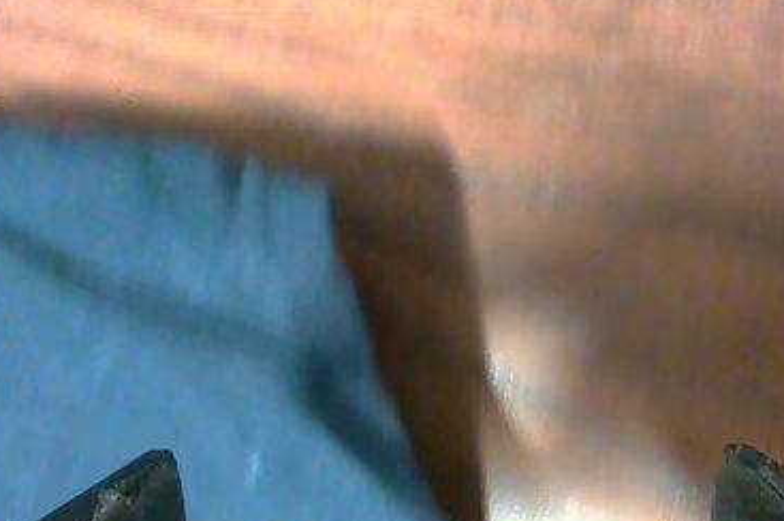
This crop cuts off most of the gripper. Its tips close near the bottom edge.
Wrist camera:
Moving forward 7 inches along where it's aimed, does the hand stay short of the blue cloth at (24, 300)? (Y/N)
N.
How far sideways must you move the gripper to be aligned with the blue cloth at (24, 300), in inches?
Left 4.1 inches.
